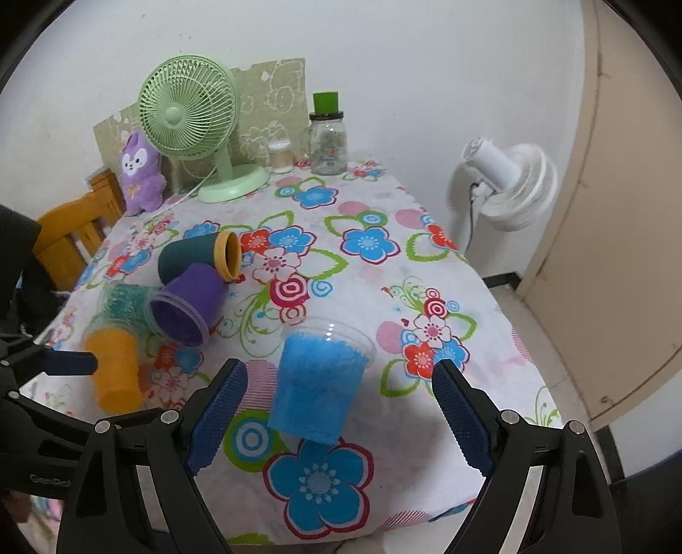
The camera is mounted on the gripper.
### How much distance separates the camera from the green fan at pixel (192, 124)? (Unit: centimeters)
I'd say 32.9 centimeters.

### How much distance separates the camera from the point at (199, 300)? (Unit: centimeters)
I'd say 23.3 centimeters.

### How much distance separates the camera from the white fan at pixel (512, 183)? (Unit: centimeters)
I'd say 54.8 centimeters.

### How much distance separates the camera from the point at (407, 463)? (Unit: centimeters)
I'd say 17.0 centimeters.

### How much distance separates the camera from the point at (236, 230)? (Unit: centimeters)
I'd say 40.4 centimeters.

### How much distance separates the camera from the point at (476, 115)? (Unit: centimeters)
I'd say 59.1 centimeters.

